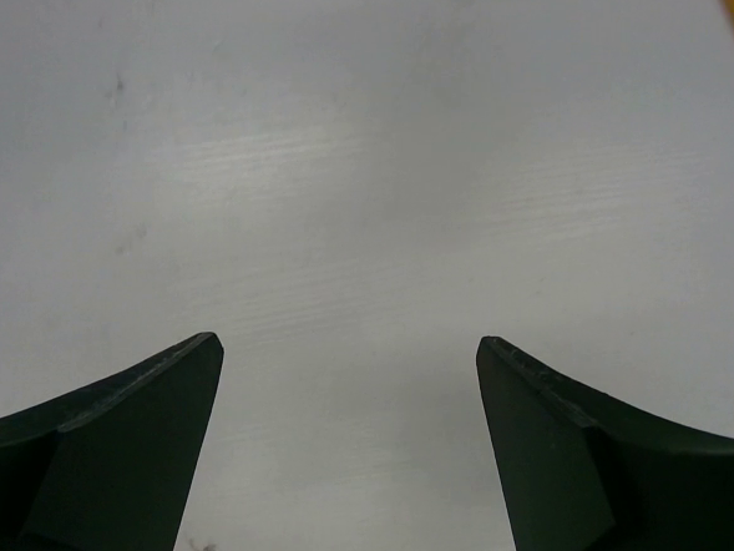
please estimate depth for the spot at (469, 546)
Measure in m. A rough figure will do. Just the number. Answer: 0.28
What is the distance between the camera and the spot at (517, 234)? Measure in m. A rough figure will do. Just the number. Answer: 0.27
what is distance of the spot at (352, 382) to the camera
Measure in m. A rough figure will do. Just the number. Answer: 0.28
What's the distance from my viewpoint to the spot at (167, 223)? Measure in m. A rough figure will do. Just the number. Answer: 0.27
